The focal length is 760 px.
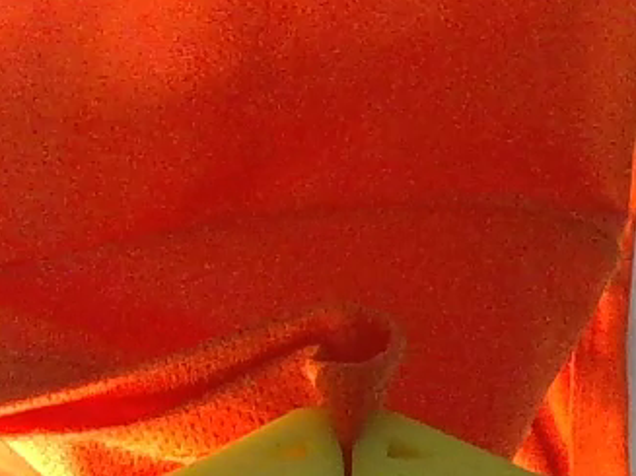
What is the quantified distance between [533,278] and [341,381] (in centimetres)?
9.5

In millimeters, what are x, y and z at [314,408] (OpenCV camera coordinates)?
(0, 20, 93)

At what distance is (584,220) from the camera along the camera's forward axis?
0.602 ft

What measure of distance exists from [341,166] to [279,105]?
24mm

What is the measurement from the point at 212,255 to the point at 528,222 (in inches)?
3.13

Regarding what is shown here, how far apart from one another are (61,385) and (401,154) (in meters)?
0.098

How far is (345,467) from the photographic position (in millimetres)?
78

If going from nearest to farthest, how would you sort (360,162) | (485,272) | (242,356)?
(242,356) → (485,272) → (360,162)

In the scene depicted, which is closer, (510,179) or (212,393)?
(212,393)

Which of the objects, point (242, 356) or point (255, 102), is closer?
point (242, 356)

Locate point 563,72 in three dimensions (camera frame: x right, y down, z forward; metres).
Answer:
(0.061, -0.041, 0.184)

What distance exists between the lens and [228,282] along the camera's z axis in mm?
190

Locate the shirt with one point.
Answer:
(356,356)

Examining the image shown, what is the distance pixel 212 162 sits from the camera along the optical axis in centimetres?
21.1

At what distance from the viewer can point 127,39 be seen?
21.6 centimetres

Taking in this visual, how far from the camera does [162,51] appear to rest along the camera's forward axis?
8.34 inches

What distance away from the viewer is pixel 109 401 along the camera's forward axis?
14.3cm

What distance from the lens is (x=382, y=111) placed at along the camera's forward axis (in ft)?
0.650
